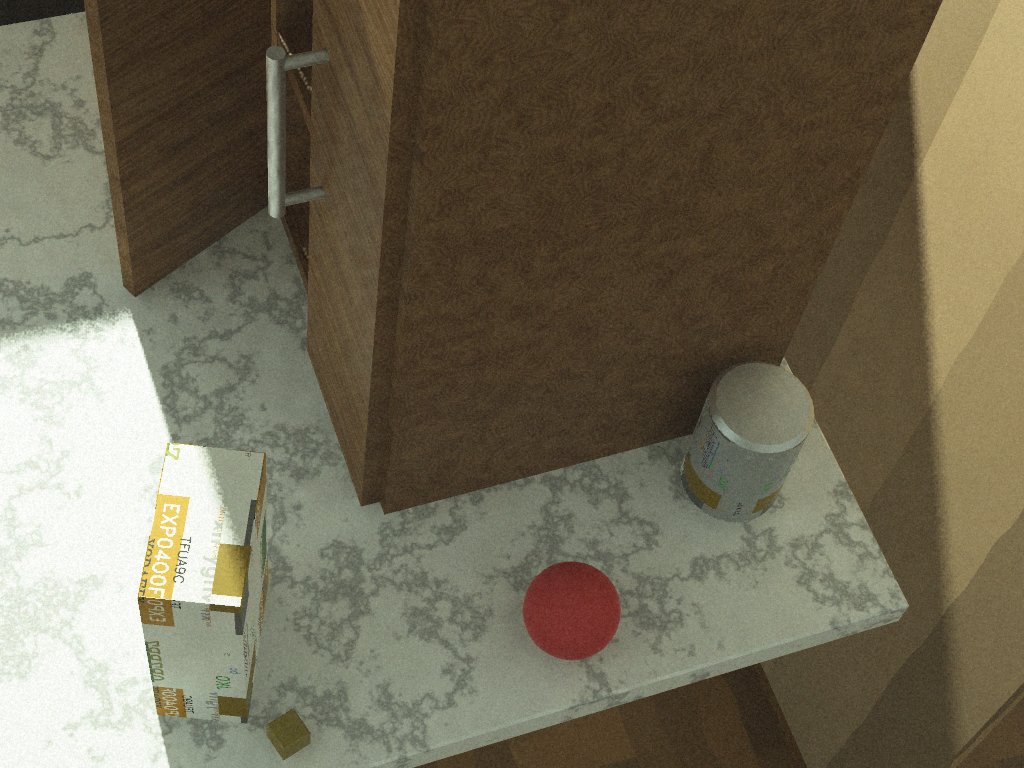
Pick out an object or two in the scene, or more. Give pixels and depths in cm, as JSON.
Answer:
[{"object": "ball", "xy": [571, 610], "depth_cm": 114.4}, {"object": "can", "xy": [746, 440], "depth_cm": 117.4}]

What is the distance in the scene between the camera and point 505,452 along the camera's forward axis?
1.22m

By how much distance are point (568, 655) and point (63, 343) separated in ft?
1.46

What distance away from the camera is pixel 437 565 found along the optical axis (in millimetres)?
1221

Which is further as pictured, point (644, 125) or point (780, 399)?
point (780, 399)

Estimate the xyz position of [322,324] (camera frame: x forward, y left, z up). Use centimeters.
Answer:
(121.1, 13.2, 4.2)

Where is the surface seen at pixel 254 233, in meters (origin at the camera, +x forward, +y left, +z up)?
(1.356, 0.201, 0.118)

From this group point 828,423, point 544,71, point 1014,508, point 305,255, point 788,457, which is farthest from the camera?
point 828,423

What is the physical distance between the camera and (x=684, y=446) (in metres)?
1.29

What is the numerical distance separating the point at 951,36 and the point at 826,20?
0.51 metres

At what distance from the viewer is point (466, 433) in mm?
1177

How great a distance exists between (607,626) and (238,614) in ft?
0.89

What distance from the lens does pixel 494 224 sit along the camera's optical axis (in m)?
0.98

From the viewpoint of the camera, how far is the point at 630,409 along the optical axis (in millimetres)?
1232

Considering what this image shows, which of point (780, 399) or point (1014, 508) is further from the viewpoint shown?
point (1014, 508)

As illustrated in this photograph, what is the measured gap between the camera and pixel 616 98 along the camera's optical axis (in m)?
0.92

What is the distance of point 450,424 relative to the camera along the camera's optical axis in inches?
45.58

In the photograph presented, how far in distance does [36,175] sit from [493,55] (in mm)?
627
